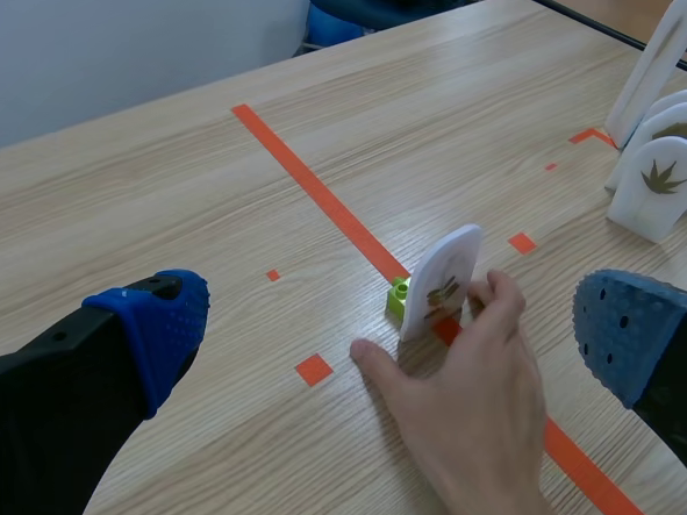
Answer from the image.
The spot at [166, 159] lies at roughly 0.468 m from the camera.
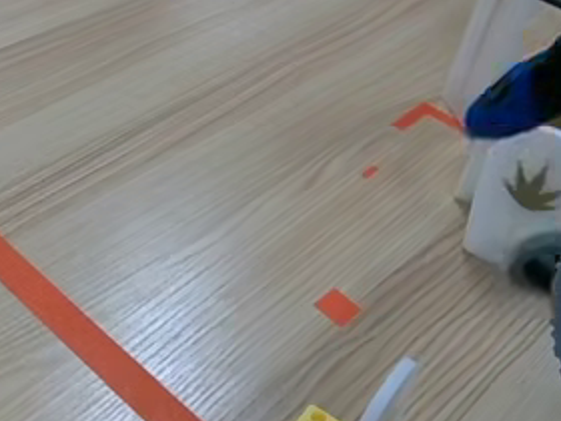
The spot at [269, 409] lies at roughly 0.376 m from the camera.
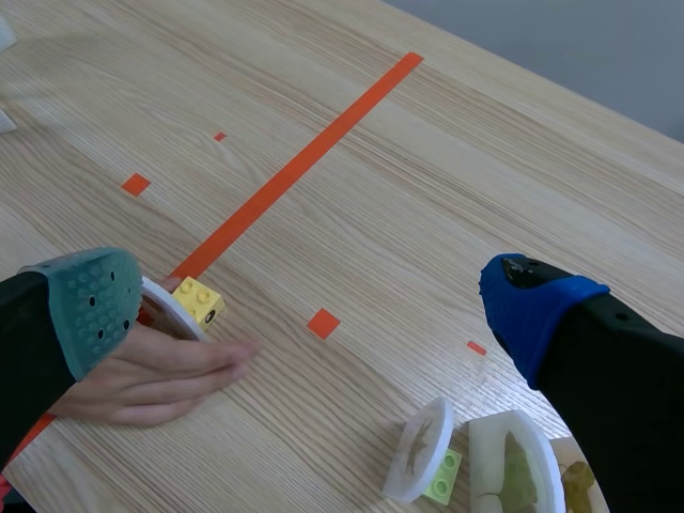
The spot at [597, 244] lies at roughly 0.381 m from the camera.
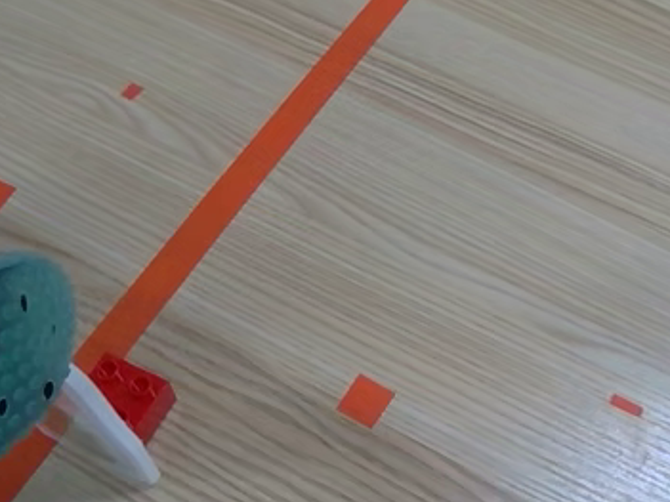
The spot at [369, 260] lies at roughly 0.375 m from the camera.
